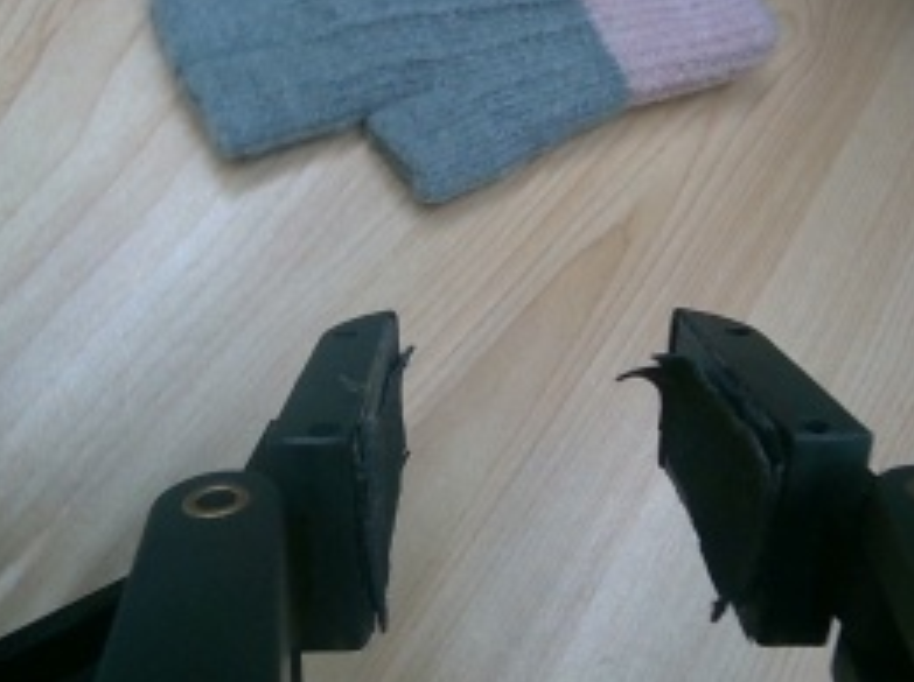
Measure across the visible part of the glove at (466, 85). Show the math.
Real size: about 14.1 cm
Edge pixels: (183, 85), (709, 85)
Apparent size = 709 - 183 = 526 px
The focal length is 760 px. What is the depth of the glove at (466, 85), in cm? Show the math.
Distance from the camera = focal length * real size / apparent size = 760 * 14.1 / 526 = 20.4 cm
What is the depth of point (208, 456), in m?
0.153
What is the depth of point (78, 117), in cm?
17.2
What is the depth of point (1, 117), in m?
0.168
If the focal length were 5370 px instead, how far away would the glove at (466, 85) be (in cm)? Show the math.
Distance from the camera = focal length * real size / apparent size = 5370 * 14.1 / 526 = 143.9 cm
